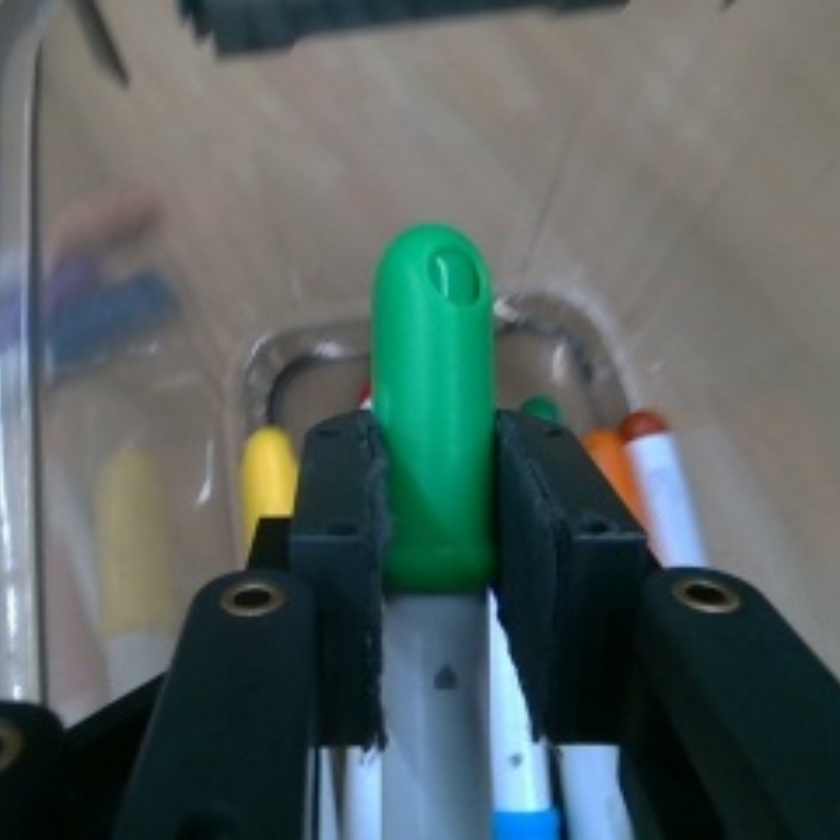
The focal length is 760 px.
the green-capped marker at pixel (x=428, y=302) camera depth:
11 centimeters
